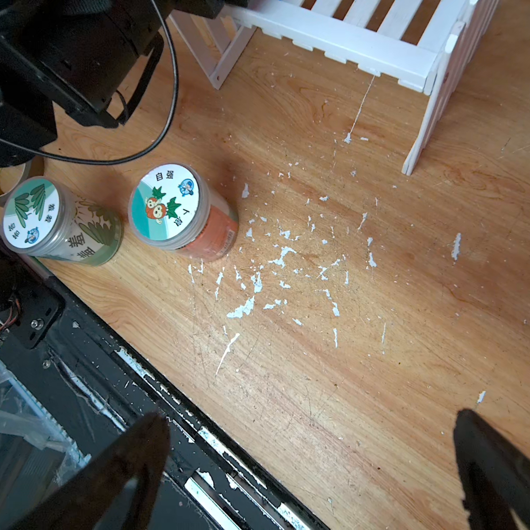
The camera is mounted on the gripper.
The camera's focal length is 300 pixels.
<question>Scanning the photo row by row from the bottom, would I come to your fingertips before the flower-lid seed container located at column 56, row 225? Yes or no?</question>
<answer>Yes</answer>
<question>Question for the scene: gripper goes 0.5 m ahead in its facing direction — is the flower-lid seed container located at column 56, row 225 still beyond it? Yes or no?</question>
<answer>No</answer>
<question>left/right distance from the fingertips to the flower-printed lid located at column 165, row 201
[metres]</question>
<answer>Left: 0.144 m</answer>
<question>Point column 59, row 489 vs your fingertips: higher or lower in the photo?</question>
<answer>Lower</answer>
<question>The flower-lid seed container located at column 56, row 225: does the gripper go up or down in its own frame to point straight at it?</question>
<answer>Down</answer>
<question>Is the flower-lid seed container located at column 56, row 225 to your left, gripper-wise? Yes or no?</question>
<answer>Yes</answer>
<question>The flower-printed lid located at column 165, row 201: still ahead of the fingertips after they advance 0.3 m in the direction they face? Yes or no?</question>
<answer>No</answer>
